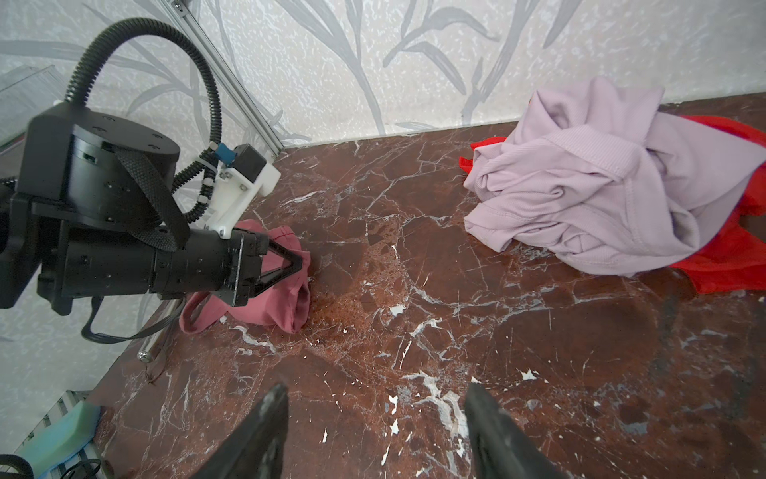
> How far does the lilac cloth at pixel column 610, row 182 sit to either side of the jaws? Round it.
Right 21 cm.
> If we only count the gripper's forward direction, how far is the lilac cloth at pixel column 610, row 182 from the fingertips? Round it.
17 cm.
